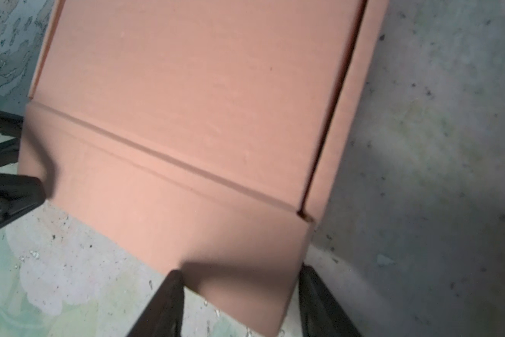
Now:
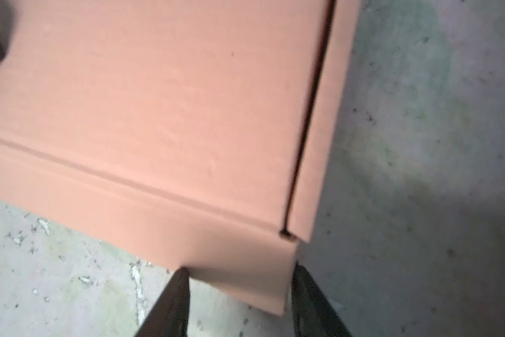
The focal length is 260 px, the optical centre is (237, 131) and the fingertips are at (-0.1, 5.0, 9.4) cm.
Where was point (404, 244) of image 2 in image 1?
[456, 209]
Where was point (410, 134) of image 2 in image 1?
[468, 108]
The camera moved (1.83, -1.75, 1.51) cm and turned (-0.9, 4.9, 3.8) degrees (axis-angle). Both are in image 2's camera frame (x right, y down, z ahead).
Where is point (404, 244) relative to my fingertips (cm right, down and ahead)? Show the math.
In image 1: (456, 209)
Lens distortion: small
Without the rotation = (456, 209) rotated by (0.9, -4.9, -3.8) degrees = (424, 187)
Parallax in y = 187 - 244 = -57 px
Pixels from centre = 187 - 131 = 56 px
Depth = (focal length * move down - pixels from centre * move ahead) / parallax = (260 * (-1.75) - 56 * 1.51) / (-57) = (-455 - 84.56) / (-57) = -539.56 / (-57) = 9.5 cm
Right of the camera ≈ 6.1 cm
Down from the camera ≈ 3.8 cm
From the fingertips = (right, down, depth) - fingertips = (6.1, 3.8, 9.5) - (-0.1, 5.0, 9.4) = (6.2, -1.2, 0.1) cm
If I closed now, would that point be between the fingertips? no
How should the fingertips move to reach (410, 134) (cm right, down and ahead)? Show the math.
In image 1: (468, 108)
Lens distortion: small
Without the rotation = (468, 108) rotated by (0.9, -4.9, -3.8) degrees = (429, 92)
Parallax in y = 92 - 134 = -42 px
Pixels from centre = 92 - 131 = -39 px
Depth = (focal length * move down - pixels from centre * move ahead) / parallax = (260 * (-1.75) - (-39) * 1.51) / (-42) = (-455 - (-58.89)) / (-42) = -396.11 / (-42) = 9.4 cm
Right of the camera = (x - centre x) * depth / focal length = (410 - 237) * 9.4 / 260 = 6.3 cm
Down from the camera = (y - centre y) * depth / focal length = (134 - 131) * 9.4 / 260 = 0.1 cm
From the fingertips = (right, down, depth) - fingertips = (6.3, 0.1, 9.4) - (-0.1, 5.0, 9.4) = (6.4, -4.9, 0.0) cm
If I closed now, would that point be between the fingertips? no
